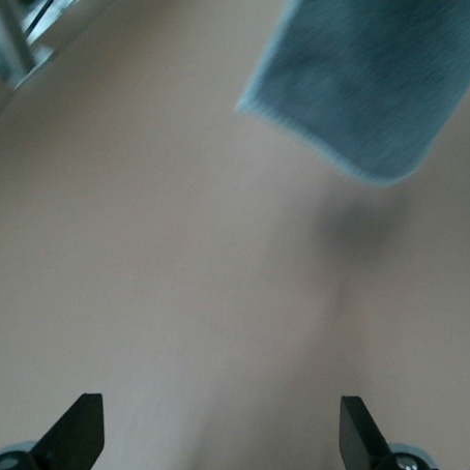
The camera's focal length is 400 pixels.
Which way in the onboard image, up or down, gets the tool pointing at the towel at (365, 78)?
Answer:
up
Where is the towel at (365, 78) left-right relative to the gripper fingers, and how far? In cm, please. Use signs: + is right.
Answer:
8.0
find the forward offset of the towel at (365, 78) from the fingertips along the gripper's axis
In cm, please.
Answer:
8.9
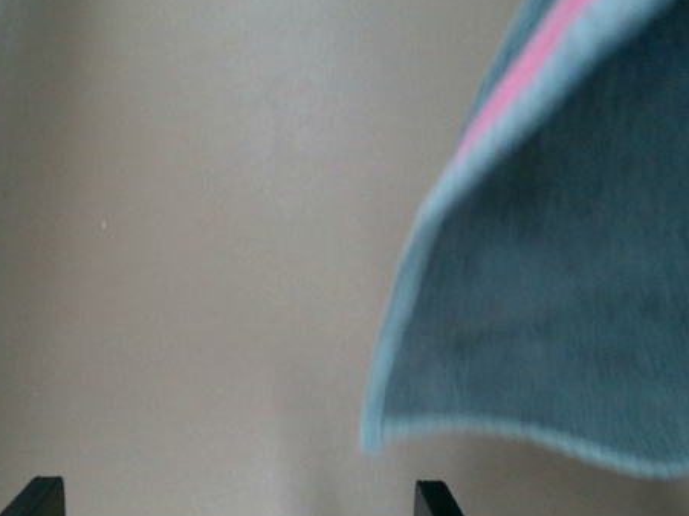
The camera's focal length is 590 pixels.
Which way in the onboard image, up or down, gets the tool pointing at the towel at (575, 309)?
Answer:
up
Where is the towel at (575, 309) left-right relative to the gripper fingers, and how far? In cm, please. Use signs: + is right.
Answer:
12.7
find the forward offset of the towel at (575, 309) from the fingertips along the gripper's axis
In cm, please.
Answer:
7.3
